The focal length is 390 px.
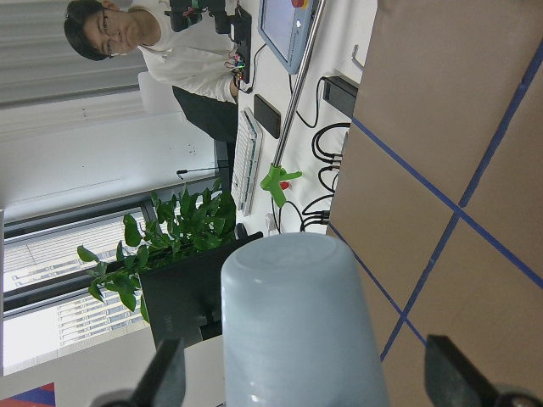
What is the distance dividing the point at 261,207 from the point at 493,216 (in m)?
0.965

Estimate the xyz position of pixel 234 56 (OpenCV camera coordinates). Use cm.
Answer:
(-11.8, -44.8, 119.9)

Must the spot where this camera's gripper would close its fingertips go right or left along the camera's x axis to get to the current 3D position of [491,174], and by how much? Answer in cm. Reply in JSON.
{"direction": "right", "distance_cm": 23.2}

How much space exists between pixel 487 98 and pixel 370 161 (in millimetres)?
228

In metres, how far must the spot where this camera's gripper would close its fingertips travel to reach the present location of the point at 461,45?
0.410

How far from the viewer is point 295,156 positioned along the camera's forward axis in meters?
1.038

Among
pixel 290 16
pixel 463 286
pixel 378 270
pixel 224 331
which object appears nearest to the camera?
pixel 224 331

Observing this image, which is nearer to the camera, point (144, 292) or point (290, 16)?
point (290, 16)

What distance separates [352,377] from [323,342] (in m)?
0.018

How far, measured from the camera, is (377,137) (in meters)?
0.603

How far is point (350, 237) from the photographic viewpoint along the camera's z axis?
0.746 m

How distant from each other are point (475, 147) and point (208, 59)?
126.4 centimetres

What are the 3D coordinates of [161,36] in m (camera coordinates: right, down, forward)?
(-0.397, -0.593, 1.401)

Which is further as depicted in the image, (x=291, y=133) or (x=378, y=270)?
(x=291, y=133)

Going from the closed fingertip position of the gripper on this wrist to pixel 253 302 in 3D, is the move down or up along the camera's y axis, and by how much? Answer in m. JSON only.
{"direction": "up", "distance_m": 0.021}

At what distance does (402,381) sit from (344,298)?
0.661 meters

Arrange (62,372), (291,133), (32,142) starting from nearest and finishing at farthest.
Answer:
(291,133)
(62,372)
(32,142)

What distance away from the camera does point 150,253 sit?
300.2 cm

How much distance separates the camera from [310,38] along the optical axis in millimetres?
757

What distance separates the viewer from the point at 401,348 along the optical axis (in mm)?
683

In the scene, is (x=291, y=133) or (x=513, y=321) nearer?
(x=513, y=321)

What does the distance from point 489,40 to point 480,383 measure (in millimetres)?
401

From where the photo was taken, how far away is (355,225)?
0.723 metres

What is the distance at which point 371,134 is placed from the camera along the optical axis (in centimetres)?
61.6

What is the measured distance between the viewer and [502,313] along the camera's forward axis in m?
0.474

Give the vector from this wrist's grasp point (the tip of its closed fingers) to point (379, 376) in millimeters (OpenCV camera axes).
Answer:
(32, 13, 1)

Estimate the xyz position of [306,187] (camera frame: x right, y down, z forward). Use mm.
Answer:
(86, -41, 1023)
